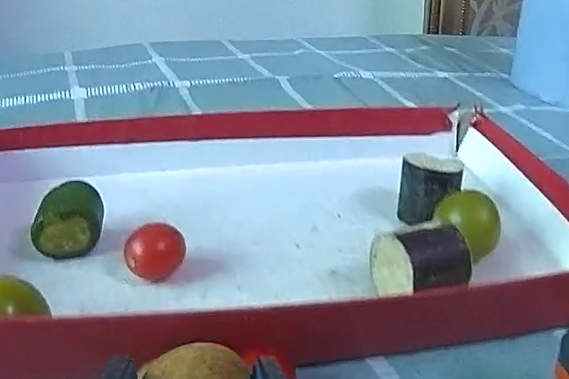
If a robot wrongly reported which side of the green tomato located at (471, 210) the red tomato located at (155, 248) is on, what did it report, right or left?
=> right
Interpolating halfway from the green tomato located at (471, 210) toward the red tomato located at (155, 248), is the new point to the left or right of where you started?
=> left
